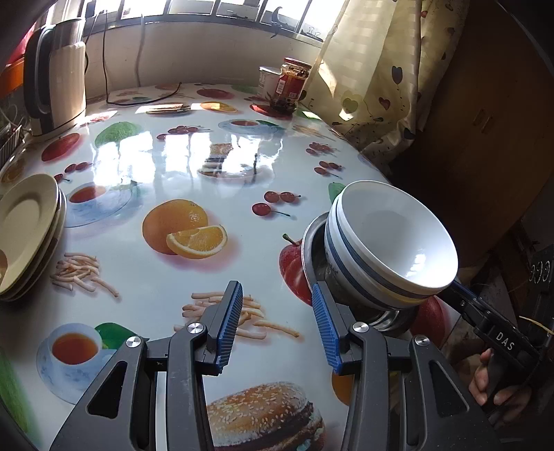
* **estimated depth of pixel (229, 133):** 31.0 cm
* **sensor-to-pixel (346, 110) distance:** 54.1 cm
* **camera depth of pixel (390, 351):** 6.0 cm
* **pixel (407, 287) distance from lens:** 10.2 cm
